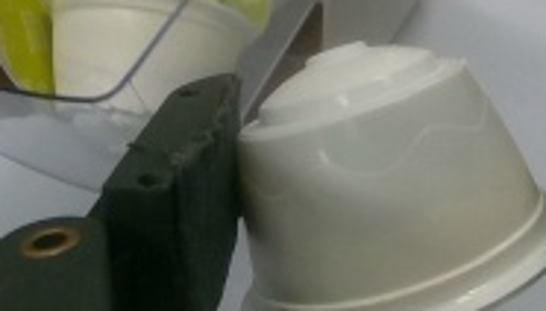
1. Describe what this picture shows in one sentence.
A dark green gripper finger is next to an upside-down white plastic pod, with another pale cup-shaped object and something yellow-green behind clear plastic in the background.
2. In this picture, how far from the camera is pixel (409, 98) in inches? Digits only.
3.3
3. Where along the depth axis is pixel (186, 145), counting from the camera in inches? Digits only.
3.1
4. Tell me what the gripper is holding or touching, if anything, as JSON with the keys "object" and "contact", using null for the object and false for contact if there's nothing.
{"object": "white plastic pod", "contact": true}
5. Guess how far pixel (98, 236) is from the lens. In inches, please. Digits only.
2.7
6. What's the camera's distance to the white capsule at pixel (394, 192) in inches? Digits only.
3.2
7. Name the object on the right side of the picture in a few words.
White plastic coffee pod
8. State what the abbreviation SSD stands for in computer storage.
Solid-state drive
